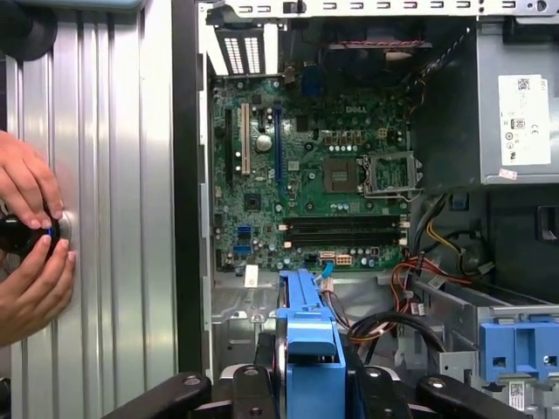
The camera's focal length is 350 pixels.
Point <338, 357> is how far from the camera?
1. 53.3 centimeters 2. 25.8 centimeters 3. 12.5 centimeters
3.
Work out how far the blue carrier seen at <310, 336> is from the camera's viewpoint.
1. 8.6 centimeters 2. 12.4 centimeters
2.
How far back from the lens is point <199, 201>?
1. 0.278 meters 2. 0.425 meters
1.
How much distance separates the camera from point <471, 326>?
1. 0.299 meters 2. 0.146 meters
1.
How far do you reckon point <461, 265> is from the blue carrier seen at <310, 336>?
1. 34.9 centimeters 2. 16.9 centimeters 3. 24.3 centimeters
1.
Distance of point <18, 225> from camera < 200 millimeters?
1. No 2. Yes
1.
